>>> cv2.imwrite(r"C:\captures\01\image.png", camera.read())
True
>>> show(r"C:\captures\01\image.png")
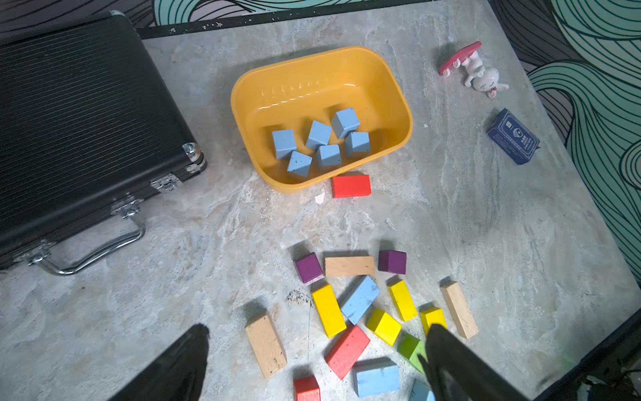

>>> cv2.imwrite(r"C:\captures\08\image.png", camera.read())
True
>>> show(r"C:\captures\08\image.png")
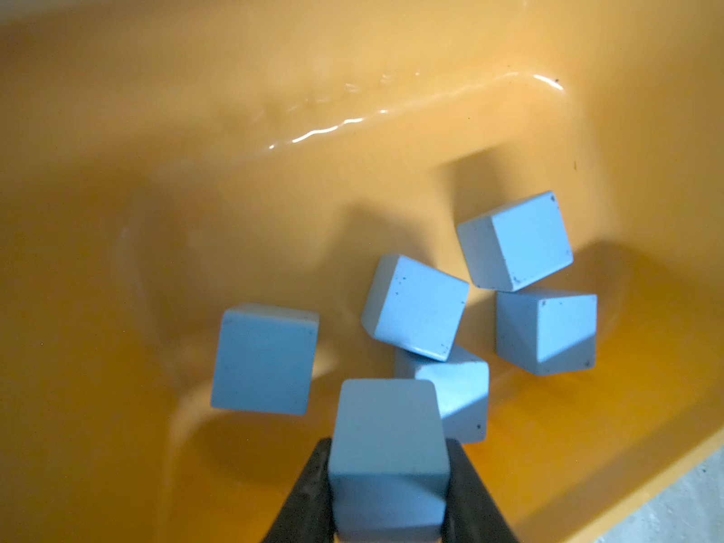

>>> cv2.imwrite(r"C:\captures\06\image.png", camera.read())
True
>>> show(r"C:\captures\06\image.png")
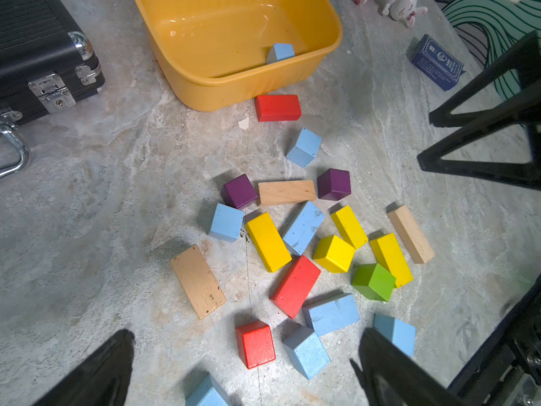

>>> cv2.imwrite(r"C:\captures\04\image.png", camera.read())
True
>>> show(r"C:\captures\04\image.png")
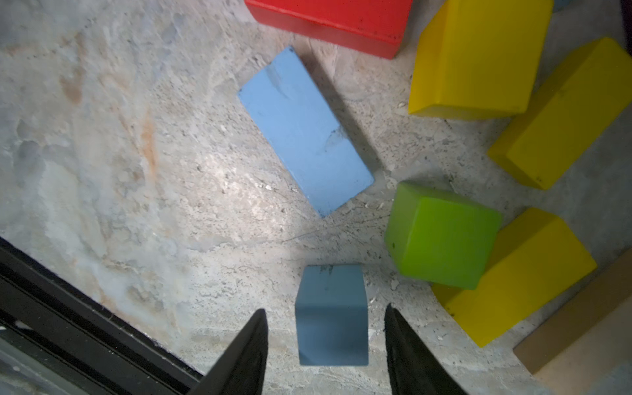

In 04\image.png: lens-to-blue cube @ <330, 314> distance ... 9.3 centimetres
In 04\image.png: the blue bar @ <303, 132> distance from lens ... 9.1 centimetres
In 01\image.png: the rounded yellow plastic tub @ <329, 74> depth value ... 36.5 centimetres
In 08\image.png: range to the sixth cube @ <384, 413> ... 7.8 centimetres
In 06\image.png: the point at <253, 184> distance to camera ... 28.6 centimetres
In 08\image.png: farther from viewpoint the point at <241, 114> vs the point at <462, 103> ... the point at <462, 103>
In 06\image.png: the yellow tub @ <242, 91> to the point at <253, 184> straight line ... 10.4 centimetres
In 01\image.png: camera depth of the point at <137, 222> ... 27.7 centimetres
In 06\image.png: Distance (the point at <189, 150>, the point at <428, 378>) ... 26.7 centimetres
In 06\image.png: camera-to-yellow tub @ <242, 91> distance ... 26.9 centimetres
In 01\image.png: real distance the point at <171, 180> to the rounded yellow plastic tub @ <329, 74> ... 27.7 centimetres
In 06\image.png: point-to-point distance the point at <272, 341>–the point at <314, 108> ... 29.6 centimetres
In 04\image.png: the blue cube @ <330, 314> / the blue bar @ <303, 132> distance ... 7.1 centimetres
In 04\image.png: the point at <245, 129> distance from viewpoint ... 10.7 centimetres
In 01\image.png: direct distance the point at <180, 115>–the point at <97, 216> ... 14.4 centimetres
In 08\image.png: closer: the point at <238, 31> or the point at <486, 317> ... the point at <238, 31>
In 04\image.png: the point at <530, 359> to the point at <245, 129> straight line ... 18.2 centimetres
